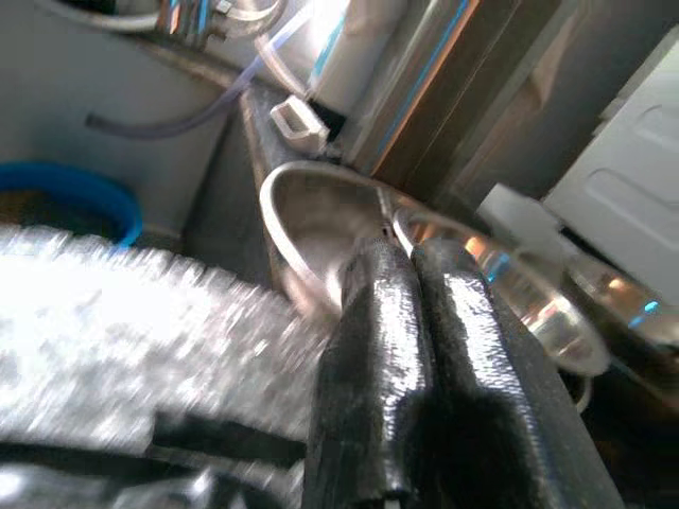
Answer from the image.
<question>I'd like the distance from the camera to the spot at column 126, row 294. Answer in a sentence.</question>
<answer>The camera sees the spot at column 126, row 294 at a depth of 11.7 cm.</answer>
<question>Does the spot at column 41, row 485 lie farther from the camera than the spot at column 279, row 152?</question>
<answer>no</answer>
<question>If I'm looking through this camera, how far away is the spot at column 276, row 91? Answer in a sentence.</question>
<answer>The z-distance from the camera to the spot at column 276, row 91 is 50.4 cm.</answer>
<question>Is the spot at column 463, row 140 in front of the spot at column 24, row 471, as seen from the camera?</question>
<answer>no</answer>
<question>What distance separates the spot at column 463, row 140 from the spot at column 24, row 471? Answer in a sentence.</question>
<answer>A string stretched from the spot at column 463, row 140 to the spot at column 24, row 471 would measure 38.9 cm.</answer>
